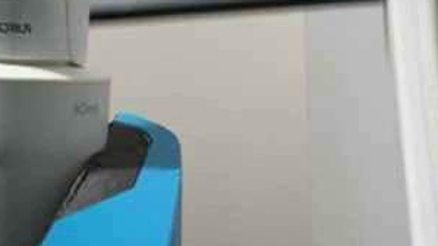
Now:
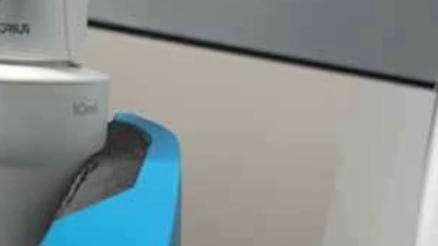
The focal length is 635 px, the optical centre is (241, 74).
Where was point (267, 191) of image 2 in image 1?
[245, 226]
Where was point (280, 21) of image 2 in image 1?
out of view
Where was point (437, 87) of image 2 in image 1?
out of view
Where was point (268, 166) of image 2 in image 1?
[241, 202]
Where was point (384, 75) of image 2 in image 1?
out of view
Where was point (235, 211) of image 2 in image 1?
out of view
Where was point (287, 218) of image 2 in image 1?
out of view
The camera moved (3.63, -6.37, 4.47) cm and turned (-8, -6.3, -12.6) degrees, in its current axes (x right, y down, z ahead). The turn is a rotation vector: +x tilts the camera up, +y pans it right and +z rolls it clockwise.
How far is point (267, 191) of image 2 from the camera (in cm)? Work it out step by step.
Match in image 1: (245, 226)
Lens distortion: small
Corrected for the turn = (245, 226) rotated by (8, 6.3, 12.6) degrees = (291, 141)
Parallax in y = 141 - 191 = -50 px
Pixels from centre = 141 - 74 = 67 px
Depth = (focal length × move down - pixels from centre × move ahead) / parallax = (635 × (-6.37) - 67 × 4.47) / (-50) = (-4044.95 - 299.49) / (-50) = -4344.44 / (-50) = 86.9 cm
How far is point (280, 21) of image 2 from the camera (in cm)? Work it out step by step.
Match in image 1: out of view, so can't triangulate
Depth by eye ≈ 24.8 cm
